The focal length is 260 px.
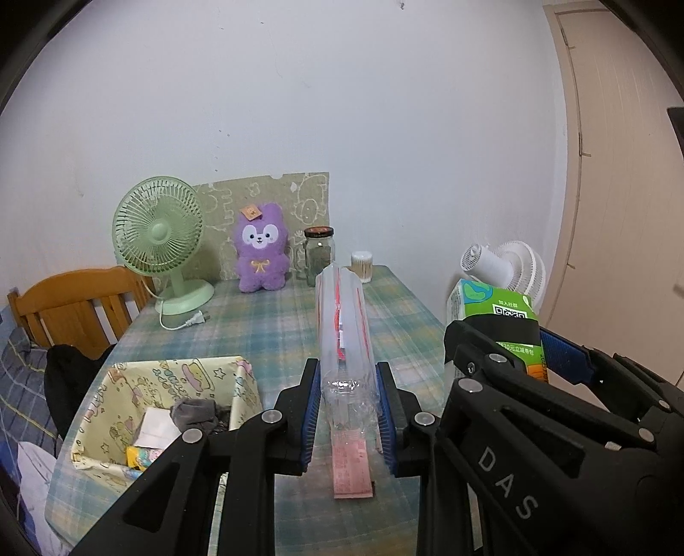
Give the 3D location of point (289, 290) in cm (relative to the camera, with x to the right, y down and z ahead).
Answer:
(-13.7, -2.3, 64.6)

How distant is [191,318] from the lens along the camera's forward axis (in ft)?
1.732

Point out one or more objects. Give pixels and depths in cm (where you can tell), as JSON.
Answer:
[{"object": "bench", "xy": [273, 324], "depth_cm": 51.0}, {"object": "clear bag", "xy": [342, 324]}]

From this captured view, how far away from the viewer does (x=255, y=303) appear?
58.6cm

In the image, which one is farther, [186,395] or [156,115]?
[156,115]

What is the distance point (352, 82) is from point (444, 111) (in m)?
0.297

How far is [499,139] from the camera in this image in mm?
680

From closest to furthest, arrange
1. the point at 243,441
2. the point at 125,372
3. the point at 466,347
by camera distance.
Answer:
1. the point at 243,441
2. the point at 466,347
3. the point at 125,372

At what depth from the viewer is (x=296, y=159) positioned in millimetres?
612

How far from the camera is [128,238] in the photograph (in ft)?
1.279

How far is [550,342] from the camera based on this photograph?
0.366 ft

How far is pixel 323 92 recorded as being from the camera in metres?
0.536

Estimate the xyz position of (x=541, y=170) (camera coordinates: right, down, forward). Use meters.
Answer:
(0.816, -0.534, 0.763)

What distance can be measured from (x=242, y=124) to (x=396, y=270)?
0.633 meters

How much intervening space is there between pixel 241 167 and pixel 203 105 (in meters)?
0.222

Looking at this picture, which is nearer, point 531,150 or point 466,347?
point 466,347

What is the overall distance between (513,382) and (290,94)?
29.34 inches

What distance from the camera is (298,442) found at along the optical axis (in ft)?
0.221
